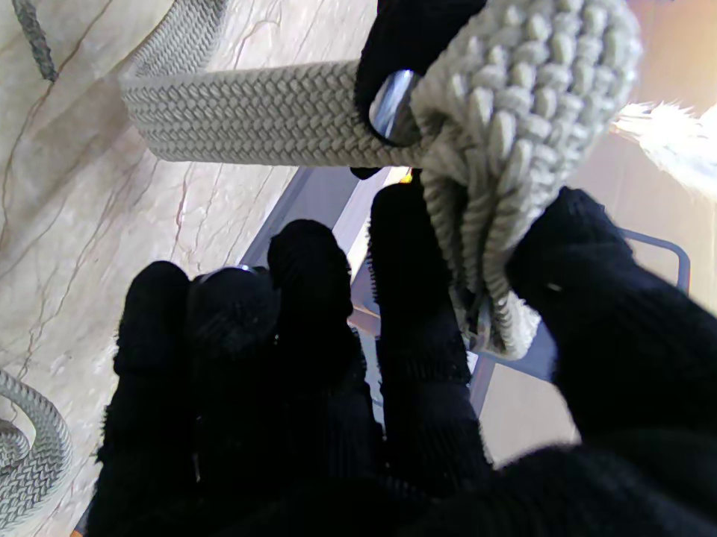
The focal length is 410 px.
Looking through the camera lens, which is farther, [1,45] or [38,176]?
[38,176]

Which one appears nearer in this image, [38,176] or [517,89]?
[517,89]

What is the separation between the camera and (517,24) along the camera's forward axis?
7.0 cm

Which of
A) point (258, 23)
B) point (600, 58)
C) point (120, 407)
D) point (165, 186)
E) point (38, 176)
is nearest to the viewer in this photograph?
point (600, 58)

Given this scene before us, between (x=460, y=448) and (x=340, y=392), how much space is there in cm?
3.0

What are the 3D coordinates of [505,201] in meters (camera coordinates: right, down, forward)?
(0.027, -0.013, 0.079)

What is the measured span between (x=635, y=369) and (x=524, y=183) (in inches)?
1.38

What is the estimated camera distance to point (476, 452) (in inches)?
3.76

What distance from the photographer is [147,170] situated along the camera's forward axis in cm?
27.1

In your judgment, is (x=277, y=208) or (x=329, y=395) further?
(x=277, y=208)

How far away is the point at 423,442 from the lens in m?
0.094

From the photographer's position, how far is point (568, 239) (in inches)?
2.99

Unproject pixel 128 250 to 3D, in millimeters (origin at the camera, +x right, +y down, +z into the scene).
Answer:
(-167, -13, 284)

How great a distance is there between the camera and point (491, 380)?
39.7 centimetres

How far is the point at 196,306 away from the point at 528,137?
0.241ft

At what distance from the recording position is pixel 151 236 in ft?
0.992

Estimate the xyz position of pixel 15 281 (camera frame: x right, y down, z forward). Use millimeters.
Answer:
(-185, 7, 204)

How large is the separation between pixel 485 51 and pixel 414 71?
22mm

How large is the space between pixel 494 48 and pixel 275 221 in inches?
17.87

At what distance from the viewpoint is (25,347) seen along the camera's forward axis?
22.7cm

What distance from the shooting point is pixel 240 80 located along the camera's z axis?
14.2 centimetres

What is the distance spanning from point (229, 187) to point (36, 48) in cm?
21.9

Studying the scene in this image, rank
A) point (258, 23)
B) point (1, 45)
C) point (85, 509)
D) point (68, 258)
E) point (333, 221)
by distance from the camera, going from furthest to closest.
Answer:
point (333, 221)
point (85, 509)
point (258, 23)
point (68, 258)
point (1, 45)
